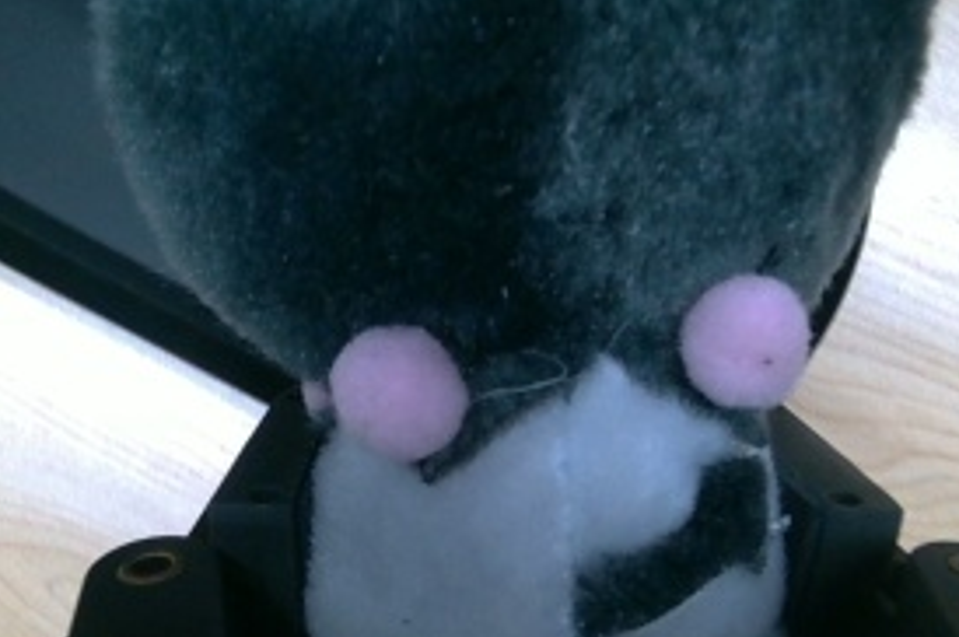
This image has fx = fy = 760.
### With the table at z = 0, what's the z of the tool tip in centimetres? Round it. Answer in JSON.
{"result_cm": 10}

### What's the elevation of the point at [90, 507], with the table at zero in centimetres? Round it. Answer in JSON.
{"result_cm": 0}

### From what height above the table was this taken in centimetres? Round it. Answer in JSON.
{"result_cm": 21}

